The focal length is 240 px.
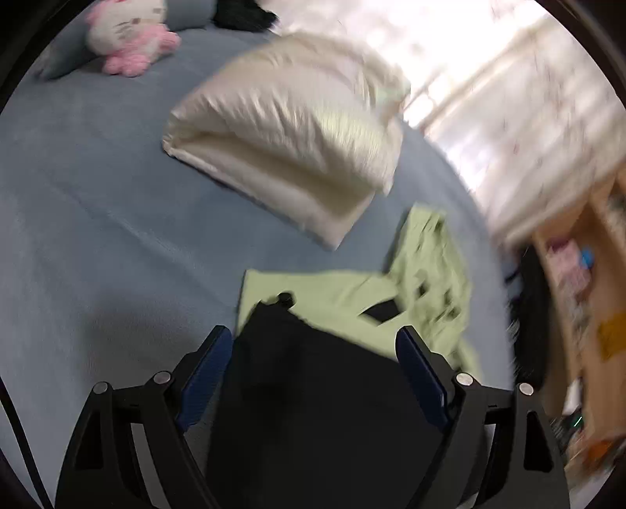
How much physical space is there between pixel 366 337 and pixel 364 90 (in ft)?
0.904

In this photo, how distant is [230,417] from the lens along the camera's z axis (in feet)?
0.498

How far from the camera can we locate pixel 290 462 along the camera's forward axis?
151 mm

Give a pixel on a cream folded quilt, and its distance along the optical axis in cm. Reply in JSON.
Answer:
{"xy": [289, 129], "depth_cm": 17.0}

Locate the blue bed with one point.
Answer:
(98,219)

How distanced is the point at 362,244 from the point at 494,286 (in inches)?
24.55

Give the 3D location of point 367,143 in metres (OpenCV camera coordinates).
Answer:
(0.049, -0.107, 0.186)

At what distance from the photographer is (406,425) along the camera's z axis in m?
0.224

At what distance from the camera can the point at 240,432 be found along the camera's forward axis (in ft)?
0.487

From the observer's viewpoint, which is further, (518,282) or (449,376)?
(518,282)

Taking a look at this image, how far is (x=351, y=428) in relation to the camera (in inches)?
7.63

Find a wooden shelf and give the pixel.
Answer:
(578, 274)

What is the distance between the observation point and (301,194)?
234mm

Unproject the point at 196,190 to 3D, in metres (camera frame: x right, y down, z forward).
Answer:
(-0.119, -0.078, 0.219)

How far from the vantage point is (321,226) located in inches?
10.10

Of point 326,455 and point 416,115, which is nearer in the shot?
point 326,455

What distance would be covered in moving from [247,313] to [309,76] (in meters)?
0.235

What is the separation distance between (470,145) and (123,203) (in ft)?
4.125

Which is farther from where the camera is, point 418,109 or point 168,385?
point 418,109

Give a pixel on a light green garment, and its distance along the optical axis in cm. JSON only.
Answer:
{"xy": [352, 297], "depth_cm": 25.1}

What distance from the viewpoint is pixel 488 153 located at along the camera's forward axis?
32.92 inches

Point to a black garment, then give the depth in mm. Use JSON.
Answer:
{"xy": [313, 391], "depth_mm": 193}
